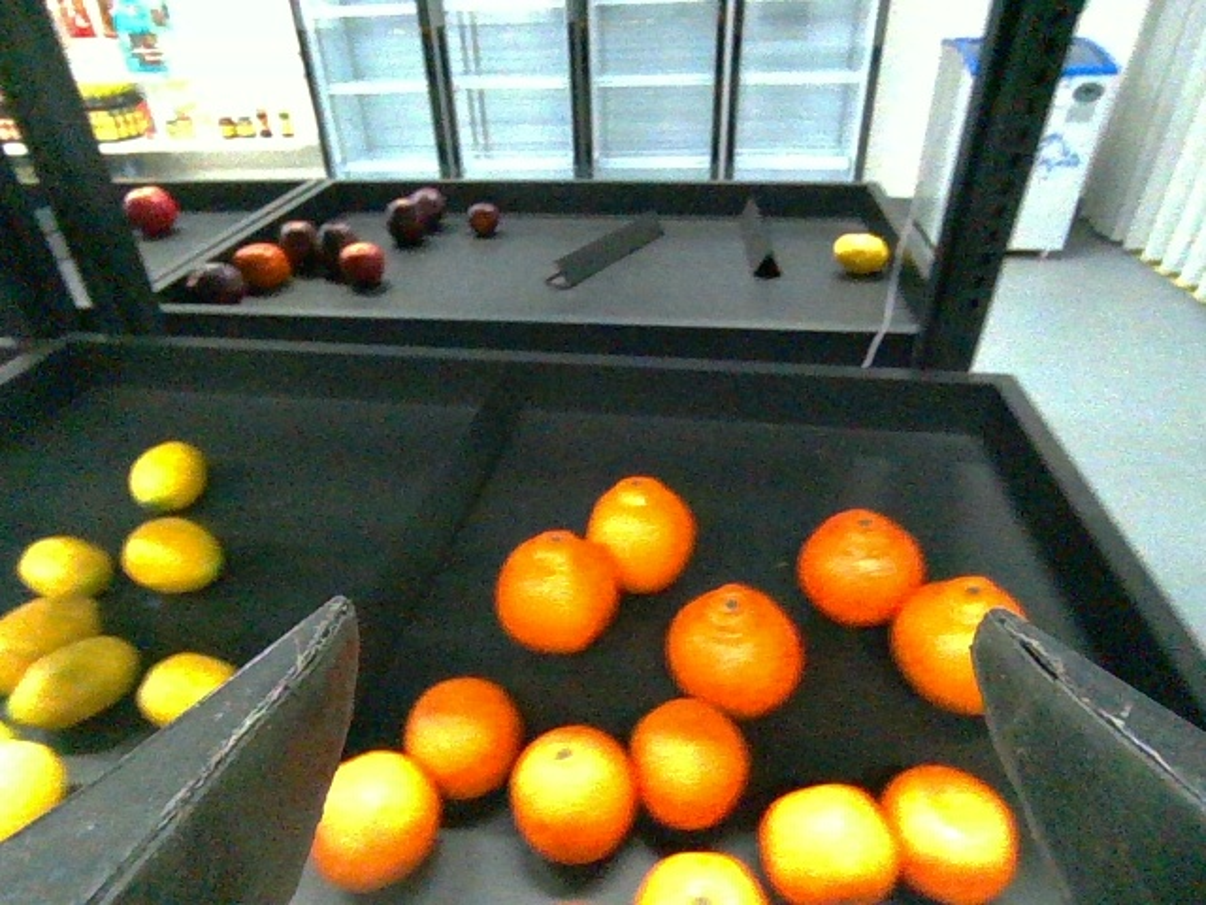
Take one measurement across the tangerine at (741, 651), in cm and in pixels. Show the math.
Real size: about 10.0 cm
Opposite edges: (672, 618), (800, 679)
Size in pixels = sqrt((800 - 672)^2 + (679 - 618)^2) = 142 px
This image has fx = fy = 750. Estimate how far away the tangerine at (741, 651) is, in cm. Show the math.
Depth = focal length * real size / size in pixels = 750 * 10.0 / 142 = 52.8 cm
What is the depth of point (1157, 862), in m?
0.071
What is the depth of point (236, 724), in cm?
7.3
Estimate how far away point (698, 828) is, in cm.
47.8
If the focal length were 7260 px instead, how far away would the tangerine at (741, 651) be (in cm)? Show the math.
Depth = focal length * real size / size in pixels = 7260 * 10.0 / 142 = 511.3 cm
